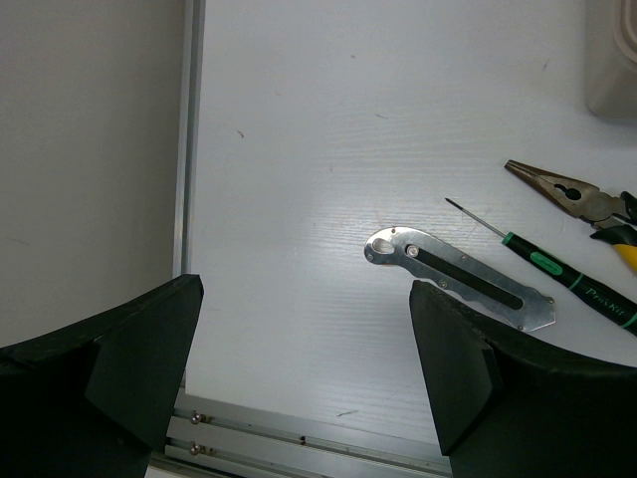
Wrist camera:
### Would shifting the gripper to the right, as the camera sees it, shrink its sideways misalignment with the screwdriver at x=609, y=303?
Yes.

### If only the gripper can be moved, which way, left or right, should it go in the camera image to line up with the pliers at x=609, y=213?
Right.

### If I flick the pliers at x=609, y=213 sideways toward whichever left-or-right border of the image is farthest, does it go left or right?
Left.

